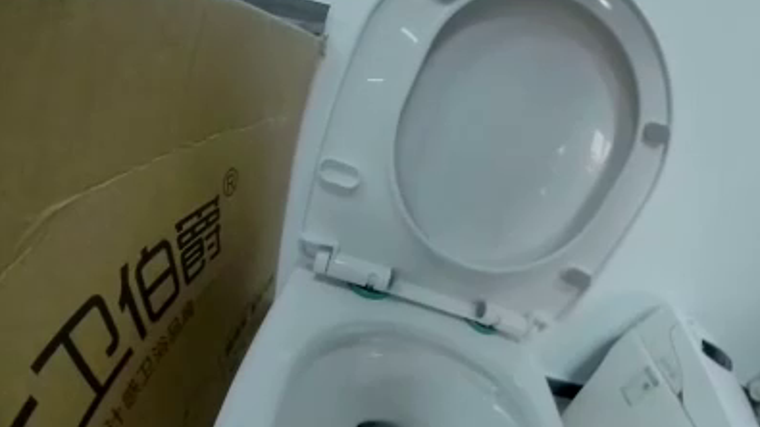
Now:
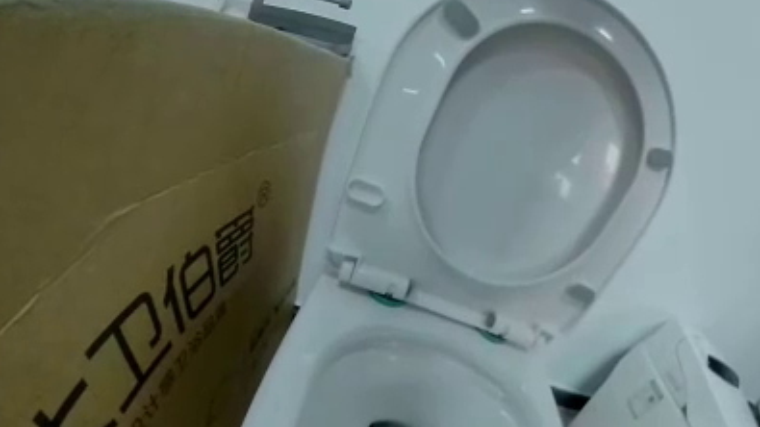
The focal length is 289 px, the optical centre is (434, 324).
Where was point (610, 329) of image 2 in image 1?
[602, 316]
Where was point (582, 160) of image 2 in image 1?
[573, 137]
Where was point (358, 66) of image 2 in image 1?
[332, 45]
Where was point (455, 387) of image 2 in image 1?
[444, 382]
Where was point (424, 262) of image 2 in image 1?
[406, 249]
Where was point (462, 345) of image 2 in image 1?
[451, 337]
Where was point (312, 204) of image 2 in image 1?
[287, 194]
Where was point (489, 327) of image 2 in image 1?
[479, 318]
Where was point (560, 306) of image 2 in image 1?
[554, 293]
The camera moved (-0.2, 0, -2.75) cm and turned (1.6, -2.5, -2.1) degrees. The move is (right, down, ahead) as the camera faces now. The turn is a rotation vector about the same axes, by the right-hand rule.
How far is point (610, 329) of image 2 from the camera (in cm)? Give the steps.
Same point in image 1: (602, 316)
Lens distortion: too large to triangulate
Depth by eye ≈ 76.5 cm
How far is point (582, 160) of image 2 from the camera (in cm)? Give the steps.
Same point in image 1: (573, 137)
Lens distortion: too large to triangulate
Depth by eye ≈ 28.9 cm
